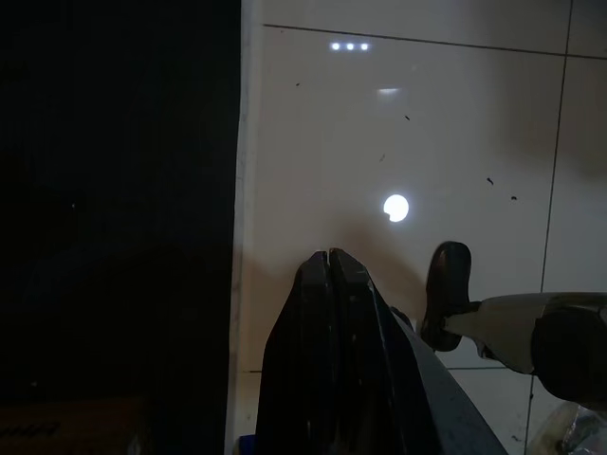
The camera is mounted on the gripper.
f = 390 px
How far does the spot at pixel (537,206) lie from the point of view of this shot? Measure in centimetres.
Approx. 65.6 cm.
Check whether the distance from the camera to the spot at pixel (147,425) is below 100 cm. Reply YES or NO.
YES.
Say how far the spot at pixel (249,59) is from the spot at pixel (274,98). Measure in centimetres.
Approx. 6.7 cm.
